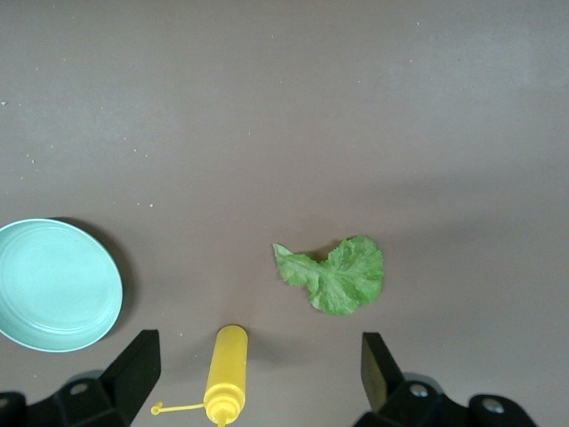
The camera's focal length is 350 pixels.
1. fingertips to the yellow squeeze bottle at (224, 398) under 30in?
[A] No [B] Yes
B
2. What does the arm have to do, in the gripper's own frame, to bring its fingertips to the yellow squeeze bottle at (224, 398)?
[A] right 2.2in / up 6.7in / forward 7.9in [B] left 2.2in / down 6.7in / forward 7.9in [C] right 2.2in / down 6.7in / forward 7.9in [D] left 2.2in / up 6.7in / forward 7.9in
B
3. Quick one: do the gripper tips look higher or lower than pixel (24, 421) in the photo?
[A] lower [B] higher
B
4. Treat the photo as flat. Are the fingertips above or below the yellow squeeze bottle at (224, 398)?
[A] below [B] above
B
